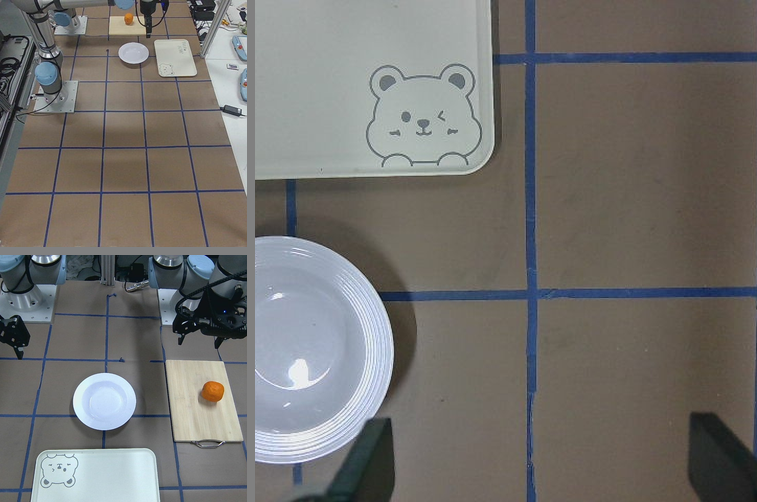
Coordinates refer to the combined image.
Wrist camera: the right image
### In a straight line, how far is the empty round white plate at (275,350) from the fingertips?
Around 16 inches, I'd say.

